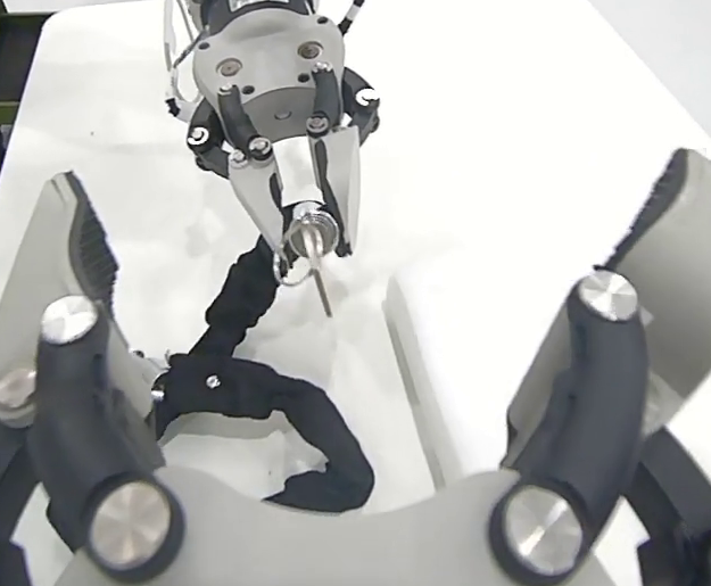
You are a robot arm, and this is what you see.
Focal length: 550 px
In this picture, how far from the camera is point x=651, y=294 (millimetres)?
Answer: Looks like 81 millimetres.
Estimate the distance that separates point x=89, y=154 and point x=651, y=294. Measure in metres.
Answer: My estimate is 0.449 metres.
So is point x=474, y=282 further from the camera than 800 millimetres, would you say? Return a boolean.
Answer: false
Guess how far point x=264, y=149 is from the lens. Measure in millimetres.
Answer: About 228 millimetres from the camera.
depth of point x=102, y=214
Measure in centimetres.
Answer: It's roughly 40.3 centimetres from the lens.
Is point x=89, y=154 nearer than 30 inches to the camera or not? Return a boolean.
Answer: true
